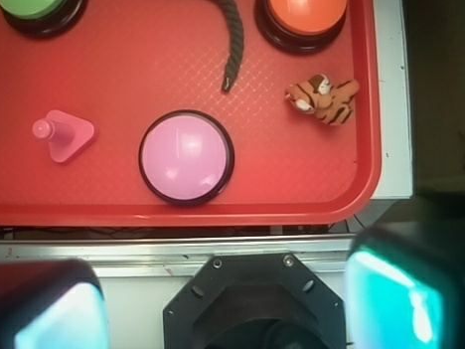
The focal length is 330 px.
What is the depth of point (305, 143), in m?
0.304
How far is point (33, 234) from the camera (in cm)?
29.0
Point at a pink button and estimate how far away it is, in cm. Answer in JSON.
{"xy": [187, 156], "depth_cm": 26.7}
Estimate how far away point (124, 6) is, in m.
0.312
